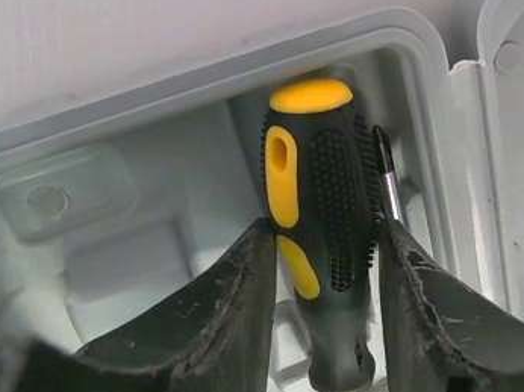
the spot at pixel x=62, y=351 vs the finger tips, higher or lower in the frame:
lower
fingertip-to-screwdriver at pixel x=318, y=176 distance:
2.8cm
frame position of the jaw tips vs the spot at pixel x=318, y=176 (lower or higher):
lower
